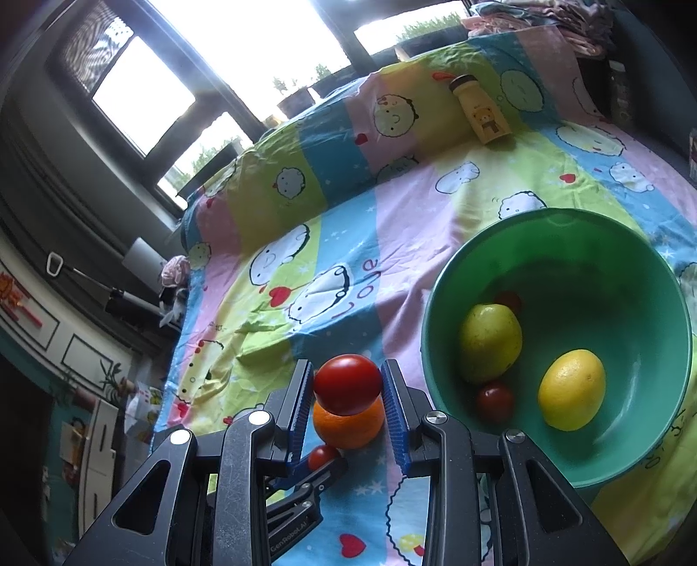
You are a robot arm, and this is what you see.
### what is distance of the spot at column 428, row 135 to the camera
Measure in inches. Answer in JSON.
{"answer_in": 17.3}

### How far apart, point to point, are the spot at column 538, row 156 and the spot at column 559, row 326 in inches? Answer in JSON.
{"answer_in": 12.0}

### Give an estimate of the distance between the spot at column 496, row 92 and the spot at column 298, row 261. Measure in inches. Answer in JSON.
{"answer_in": 20.8}

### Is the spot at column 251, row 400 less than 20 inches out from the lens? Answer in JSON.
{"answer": true}

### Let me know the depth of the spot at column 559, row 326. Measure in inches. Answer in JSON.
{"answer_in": 7.0}

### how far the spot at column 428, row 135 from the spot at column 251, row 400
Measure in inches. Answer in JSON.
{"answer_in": 21.7}

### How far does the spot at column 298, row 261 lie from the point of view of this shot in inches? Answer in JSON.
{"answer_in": 18.5}

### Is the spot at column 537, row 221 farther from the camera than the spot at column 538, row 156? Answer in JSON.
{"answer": false}

